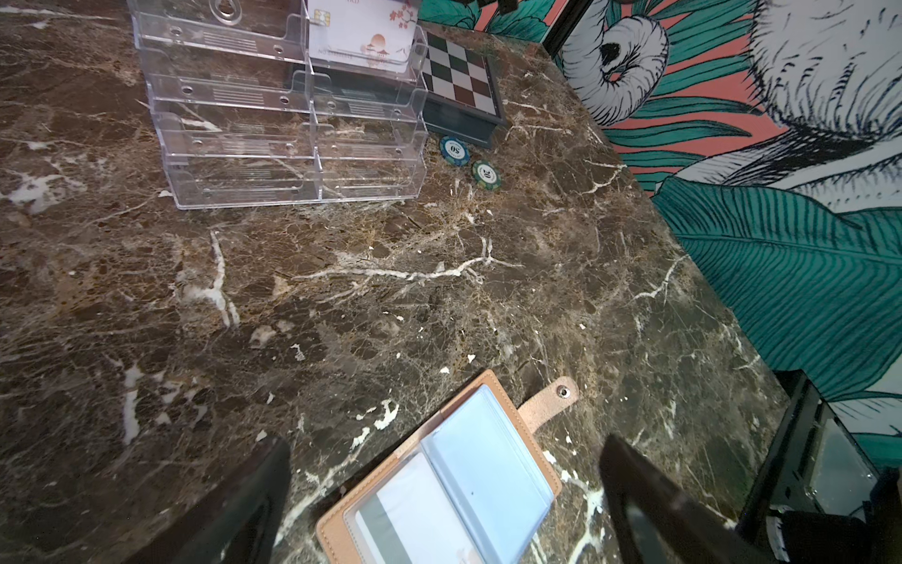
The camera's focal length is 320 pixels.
(1) Work out how the tool tip must move in its own frame to touch the white credit card located at (361, 32). Measure in centimeters.
Solution: Left 6.1 centimeters; up 13.6 centimeters; forward 25.2 centimeters
